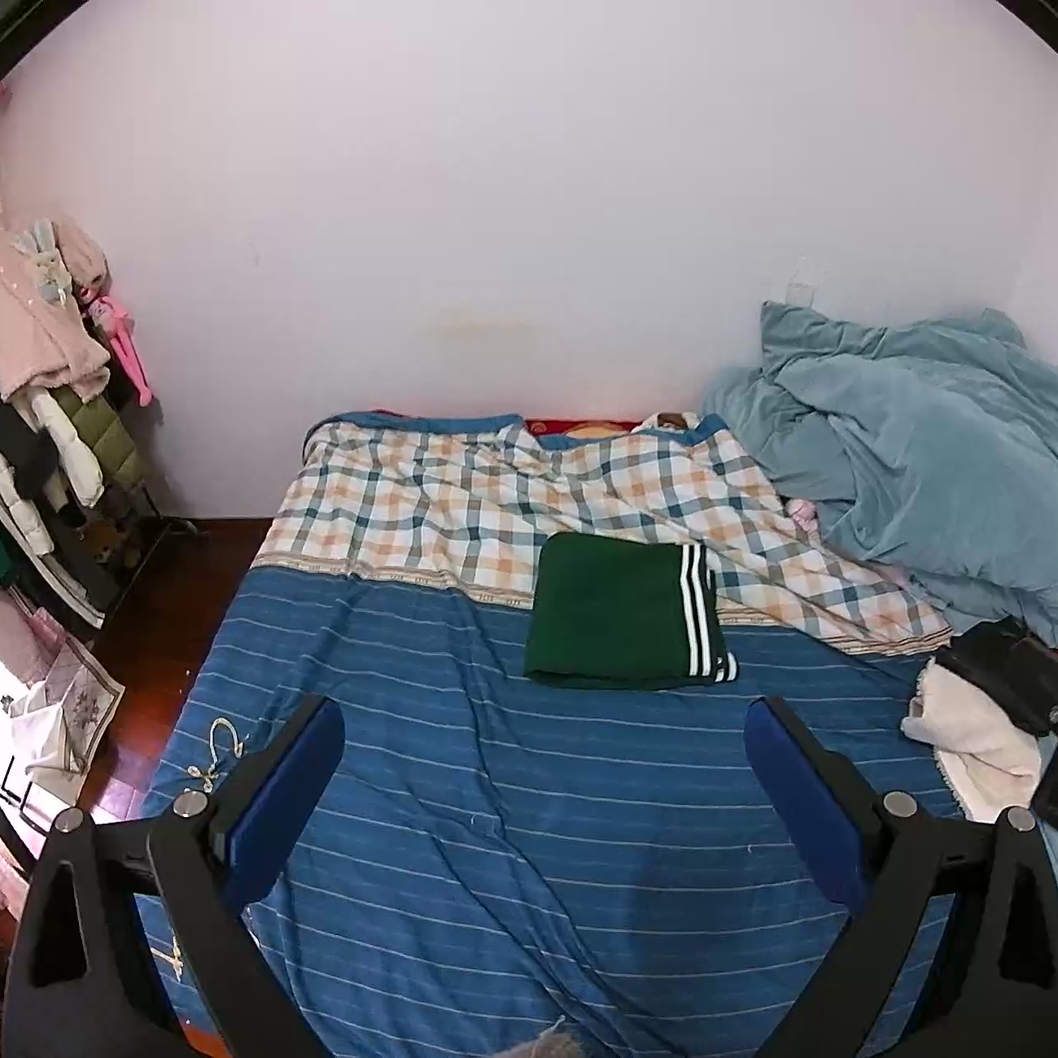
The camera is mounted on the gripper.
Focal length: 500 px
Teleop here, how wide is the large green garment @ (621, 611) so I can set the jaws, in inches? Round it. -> 11 in or so.
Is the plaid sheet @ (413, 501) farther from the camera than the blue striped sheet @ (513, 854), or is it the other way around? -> The plaid sheet is further away.
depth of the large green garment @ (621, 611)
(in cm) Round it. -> 74 cm from the camera.
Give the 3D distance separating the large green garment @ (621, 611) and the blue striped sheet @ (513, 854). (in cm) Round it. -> The distance is about 38 cm.
